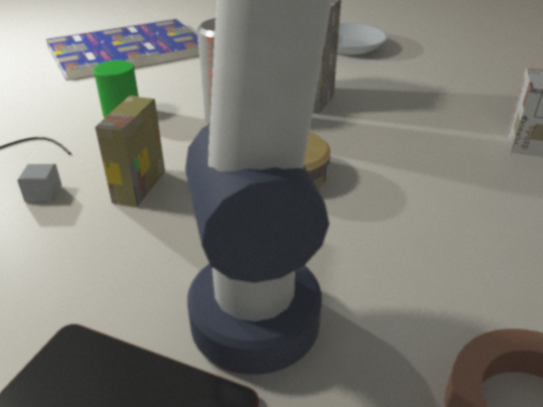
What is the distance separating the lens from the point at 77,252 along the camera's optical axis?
0.464 metres

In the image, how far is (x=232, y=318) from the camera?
0.358 meters

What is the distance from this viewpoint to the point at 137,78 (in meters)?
0.772

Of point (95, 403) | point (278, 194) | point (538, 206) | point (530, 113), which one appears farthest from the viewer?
point (530, 113)

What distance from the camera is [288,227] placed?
0.297 meters

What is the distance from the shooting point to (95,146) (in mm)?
613

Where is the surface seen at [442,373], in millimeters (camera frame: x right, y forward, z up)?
(119, 363, -118)

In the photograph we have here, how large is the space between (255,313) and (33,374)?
156 mm

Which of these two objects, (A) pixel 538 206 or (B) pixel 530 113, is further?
(B) pixel 530 113

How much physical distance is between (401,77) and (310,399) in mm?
560

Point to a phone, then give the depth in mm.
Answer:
[120, 390], 343 mm

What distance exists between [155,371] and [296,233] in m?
0.145

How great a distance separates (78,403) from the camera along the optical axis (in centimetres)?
33.6

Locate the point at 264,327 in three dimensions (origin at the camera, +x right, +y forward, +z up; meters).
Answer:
(-0.005, 0.352, -0.083)

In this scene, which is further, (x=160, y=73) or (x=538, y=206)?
(x=160, y=73)

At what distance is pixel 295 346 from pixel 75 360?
15.2 centimetres

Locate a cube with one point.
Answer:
[40,183]

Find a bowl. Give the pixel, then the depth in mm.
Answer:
(359, 38), 898 mm

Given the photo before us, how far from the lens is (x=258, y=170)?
28.3 centimetres

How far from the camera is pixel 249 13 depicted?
238 mm
